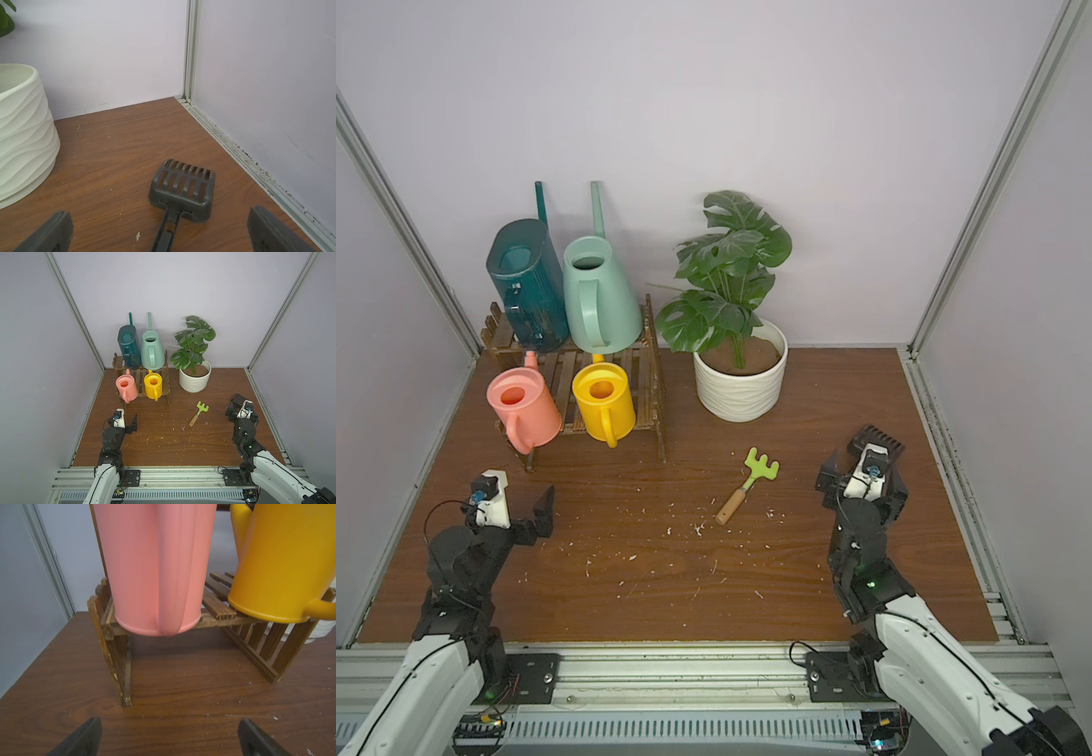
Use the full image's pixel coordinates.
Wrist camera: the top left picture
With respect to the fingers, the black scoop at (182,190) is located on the right.
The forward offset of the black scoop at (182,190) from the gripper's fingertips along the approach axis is 13.3 cm.
